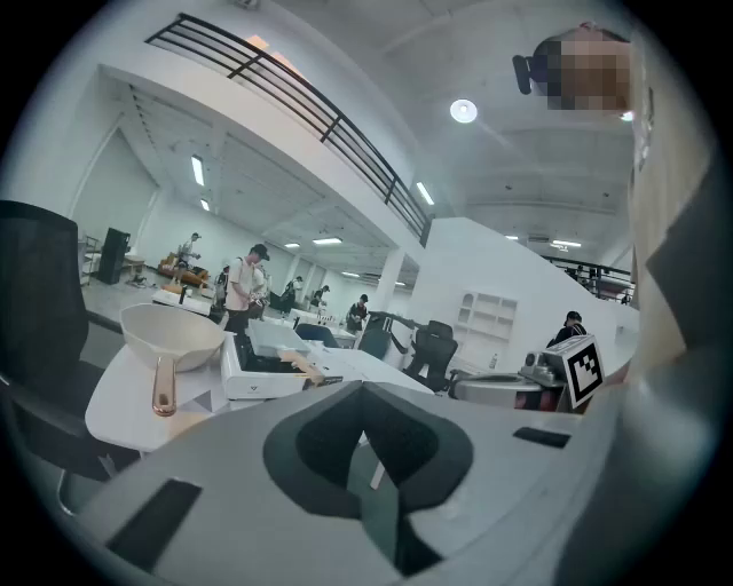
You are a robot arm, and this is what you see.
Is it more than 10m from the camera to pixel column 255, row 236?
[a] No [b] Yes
[a] No
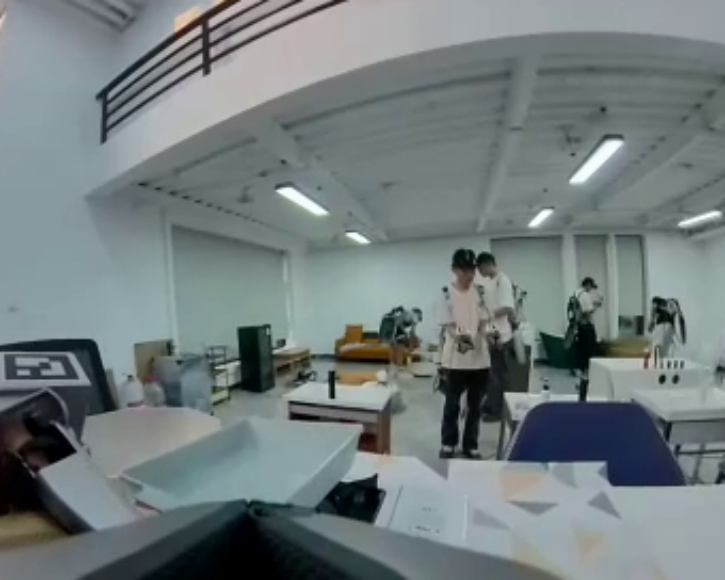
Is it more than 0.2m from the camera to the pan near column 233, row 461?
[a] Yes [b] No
[a] Yes
